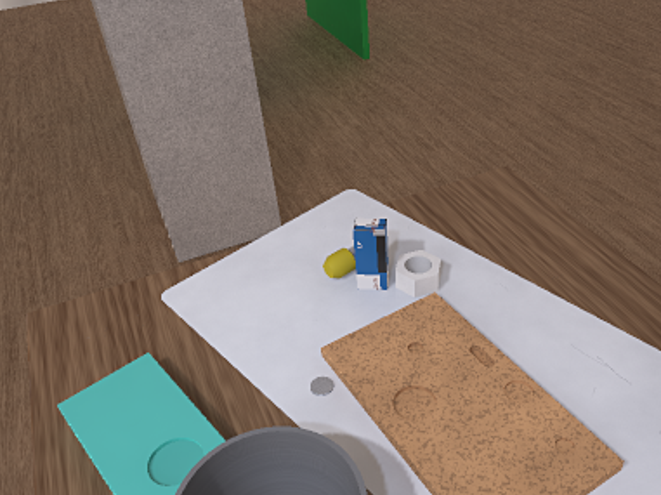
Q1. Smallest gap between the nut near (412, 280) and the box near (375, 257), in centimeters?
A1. About 0.7 cm.

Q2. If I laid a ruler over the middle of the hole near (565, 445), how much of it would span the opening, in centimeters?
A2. About 1.3 cm.

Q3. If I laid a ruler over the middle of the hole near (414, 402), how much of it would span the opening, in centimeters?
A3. About 3.2 cm.

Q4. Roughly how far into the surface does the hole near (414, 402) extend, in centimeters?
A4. About 0.4 cm.

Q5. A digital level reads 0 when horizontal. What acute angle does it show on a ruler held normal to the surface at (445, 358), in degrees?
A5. About 90 degrees.

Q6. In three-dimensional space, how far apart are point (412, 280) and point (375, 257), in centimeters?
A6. About 3.8 cm.

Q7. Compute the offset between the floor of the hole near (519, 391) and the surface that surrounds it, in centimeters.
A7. About 0.3 cm.

